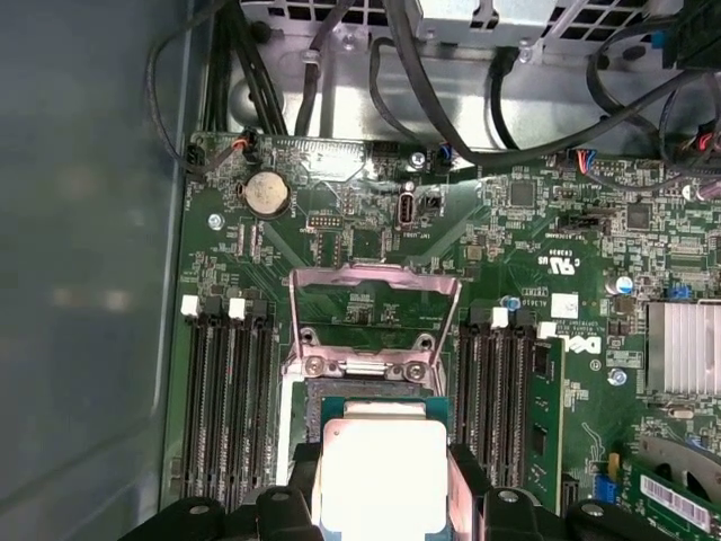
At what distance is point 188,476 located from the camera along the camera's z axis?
20.2 cm

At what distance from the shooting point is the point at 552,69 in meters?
0.236

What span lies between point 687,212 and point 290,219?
19.5 centimetres

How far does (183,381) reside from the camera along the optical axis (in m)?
0.204

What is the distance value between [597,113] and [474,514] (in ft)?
0.702

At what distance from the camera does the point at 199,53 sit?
0.222 m

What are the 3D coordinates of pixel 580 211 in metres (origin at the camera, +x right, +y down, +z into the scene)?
(0.109, -0.031, 0.217)

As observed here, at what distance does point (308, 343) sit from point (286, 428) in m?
0.040

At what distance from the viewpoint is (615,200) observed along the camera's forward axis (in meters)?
0.217

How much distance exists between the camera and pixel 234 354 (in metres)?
0.205

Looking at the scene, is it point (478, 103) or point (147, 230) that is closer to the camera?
point (147, 230)

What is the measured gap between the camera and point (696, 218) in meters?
0.218

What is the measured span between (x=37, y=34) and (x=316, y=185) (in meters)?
0.122

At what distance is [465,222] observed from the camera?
215mm

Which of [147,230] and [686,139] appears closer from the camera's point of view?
[147,230]

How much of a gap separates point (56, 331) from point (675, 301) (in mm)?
254

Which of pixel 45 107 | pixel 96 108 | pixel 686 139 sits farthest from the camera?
pixel 686 139

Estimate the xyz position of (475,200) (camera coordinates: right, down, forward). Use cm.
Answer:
(5.7, -3.6, 21.6)

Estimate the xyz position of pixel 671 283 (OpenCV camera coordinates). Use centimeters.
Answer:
(15.3, 0.4, 21.5)

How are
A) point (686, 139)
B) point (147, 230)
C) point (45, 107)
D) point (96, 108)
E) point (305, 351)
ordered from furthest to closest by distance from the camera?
point (686, 139) > point (305, 351) > point (147, 230) > point (96, 108) > point (45, 107)

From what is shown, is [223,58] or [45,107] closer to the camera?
[45,107]

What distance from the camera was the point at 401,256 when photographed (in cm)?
21.3

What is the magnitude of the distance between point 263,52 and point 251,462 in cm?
20.6
